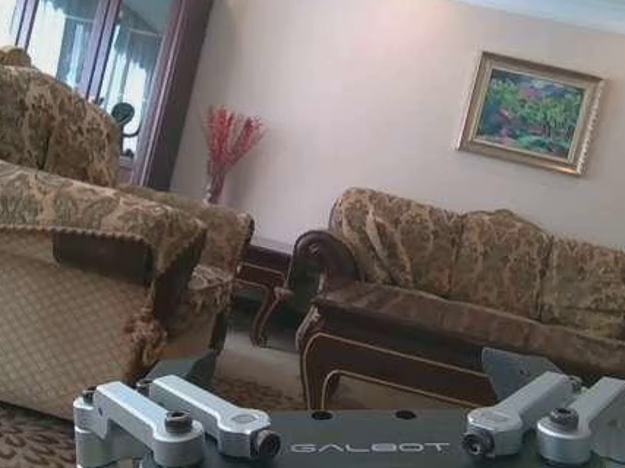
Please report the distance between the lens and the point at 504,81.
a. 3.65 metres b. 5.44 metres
a
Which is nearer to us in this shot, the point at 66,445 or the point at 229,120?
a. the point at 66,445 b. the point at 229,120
a
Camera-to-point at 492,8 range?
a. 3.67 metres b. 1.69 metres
a
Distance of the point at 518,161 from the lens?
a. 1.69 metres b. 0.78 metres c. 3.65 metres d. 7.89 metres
c
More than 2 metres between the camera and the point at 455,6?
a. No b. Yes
b
